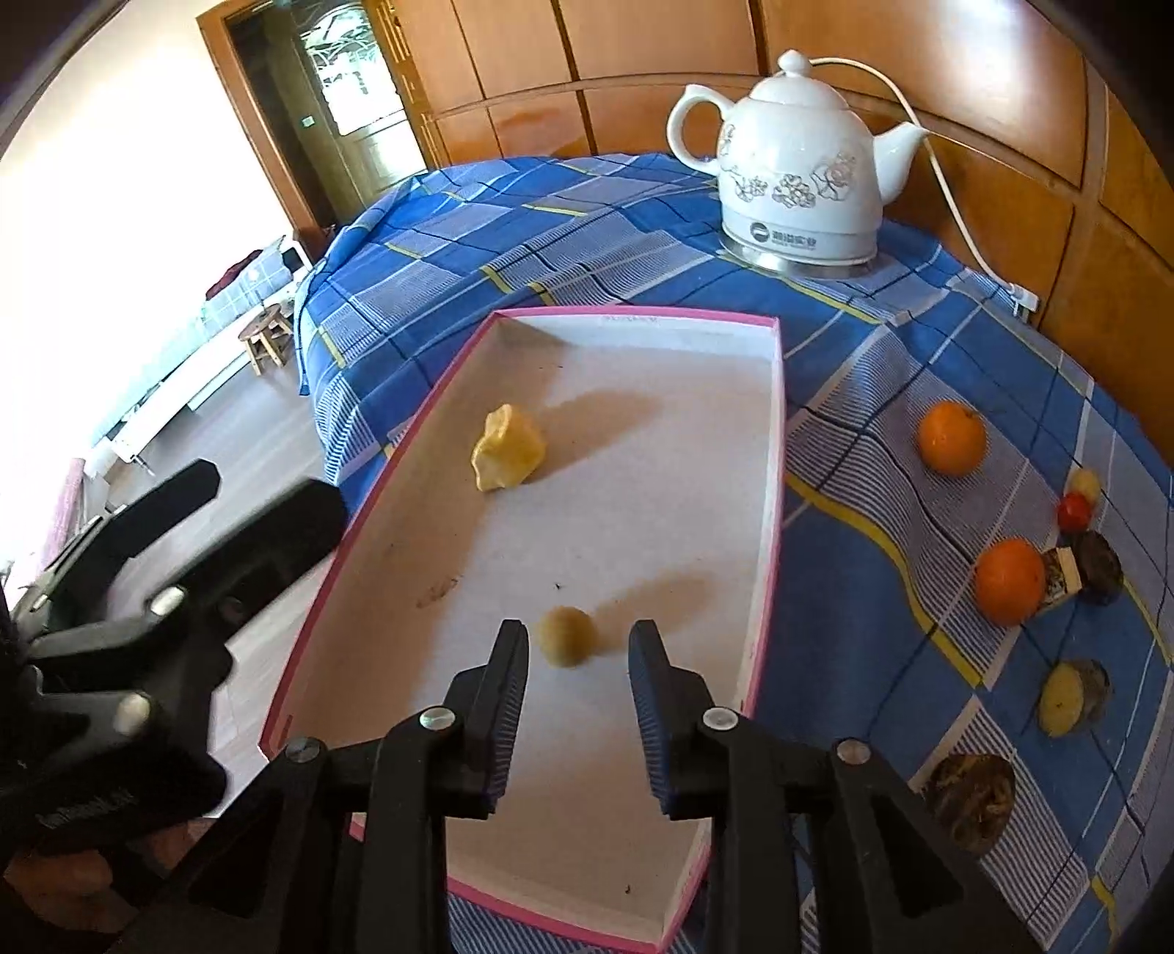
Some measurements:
Input: If the picture were mirrored top-to-bottom, would the yellow fruit at (511, 448) then sit nearer the bottom edge than the small round tan fruit at (569, 637)?
Output: Yes.
Input: Reading the image line by line, starting at the top like a page of text, which of the yellow fruit at (511, 448) or the small round tan fruit at (569, 637) comes earlier?
Output: The yellow fruit.
